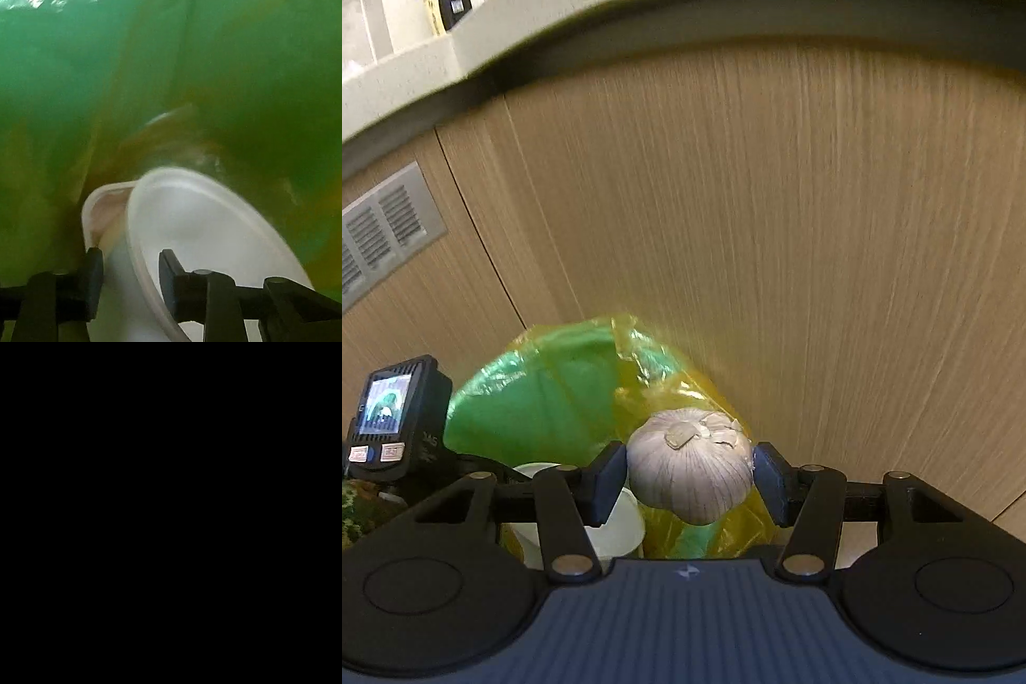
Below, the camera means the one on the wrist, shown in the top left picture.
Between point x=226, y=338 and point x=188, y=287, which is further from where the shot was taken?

Point x=188, y=287

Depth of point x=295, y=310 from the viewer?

7.6 cm

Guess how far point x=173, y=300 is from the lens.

10.4 cm

